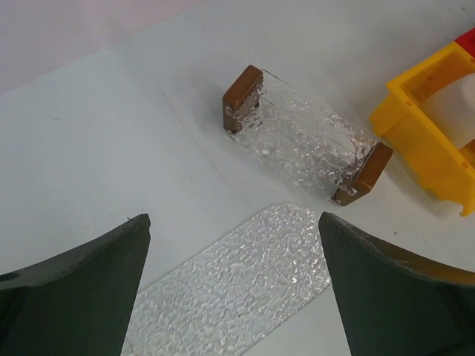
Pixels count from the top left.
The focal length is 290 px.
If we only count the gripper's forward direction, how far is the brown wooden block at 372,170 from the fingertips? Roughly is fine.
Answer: 12 centimetres
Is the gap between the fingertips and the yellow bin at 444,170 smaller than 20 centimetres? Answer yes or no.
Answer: no
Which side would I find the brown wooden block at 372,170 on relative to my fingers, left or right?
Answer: right
